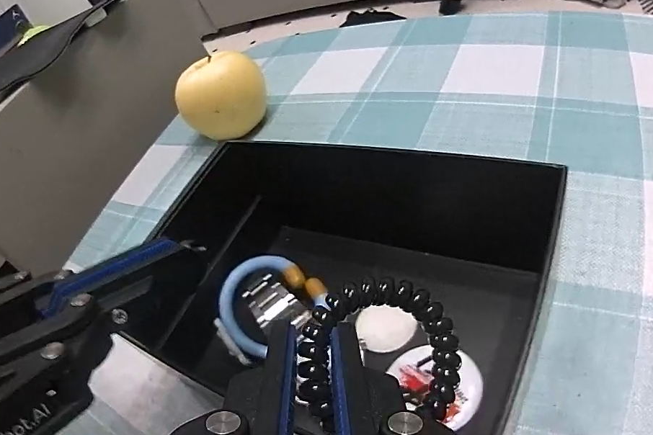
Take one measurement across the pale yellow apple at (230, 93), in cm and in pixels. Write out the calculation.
Physical size ≈ 7.3 cm
Opposite edges: (181, 115), (264, 79)
Size in pixels = √((264 − 181)² + (115 − 79)²) = 90 px
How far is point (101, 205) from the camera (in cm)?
44.2
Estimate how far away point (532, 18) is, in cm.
34.5
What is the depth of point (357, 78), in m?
0.372
